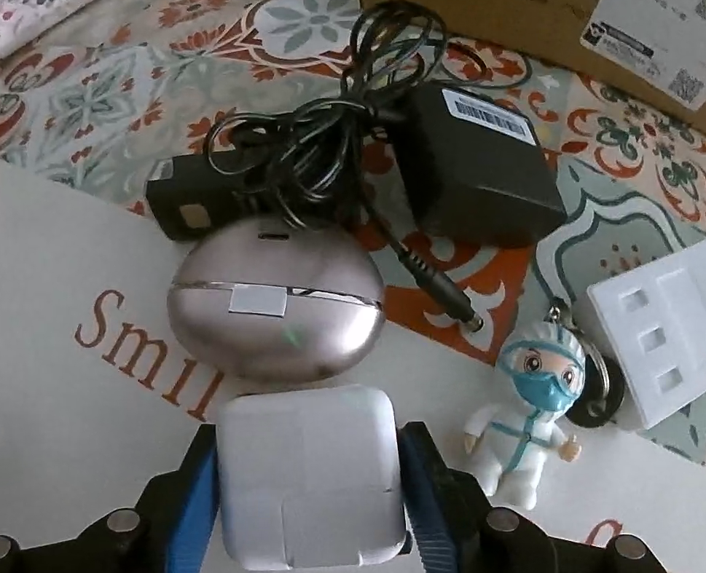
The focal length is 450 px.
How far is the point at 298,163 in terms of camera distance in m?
0.12

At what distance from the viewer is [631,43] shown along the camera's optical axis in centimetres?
16.1

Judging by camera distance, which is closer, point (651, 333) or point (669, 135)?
point (651, 333)

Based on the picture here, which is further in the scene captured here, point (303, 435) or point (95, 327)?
point (95, 327)

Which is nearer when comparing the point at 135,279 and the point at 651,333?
the point at 651,333

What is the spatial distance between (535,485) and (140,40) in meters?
0.30

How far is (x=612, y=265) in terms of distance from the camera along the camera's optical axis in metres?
0.15

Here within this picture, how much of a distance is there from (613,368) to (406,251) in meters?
0.07

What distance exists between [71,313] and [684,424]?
0.23 m

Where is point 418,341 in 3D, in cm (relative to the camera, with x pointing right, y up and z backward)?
(2.1, -1.7, -14.0)

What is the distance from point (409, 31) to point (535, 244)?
13.6 cm

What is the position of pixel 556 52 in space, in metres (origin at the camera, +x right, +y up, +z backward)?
(0.104, 0.119, -0.188)

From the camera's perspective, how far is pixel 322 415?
101 mm

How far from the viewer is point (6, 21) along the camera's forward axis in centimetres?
21.8

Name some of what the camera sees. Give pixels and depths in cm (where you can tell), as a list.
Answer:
- patterned tablecloth (130, 111): 19.7 cm
- white wall socket plate (676, 329): 12.1 cm
- white mat (28, 373): 13.9 cm
- white charger block (308, 475): 9.5 cm
- tangled black cable (348, 111)
- rounded metallic pink case (277, 314): 11.4 cm

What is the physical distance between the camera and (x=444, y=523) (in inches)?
2.86

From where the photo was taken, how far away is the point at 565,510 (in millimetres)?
115

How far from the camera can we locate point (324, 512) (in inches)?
3.57
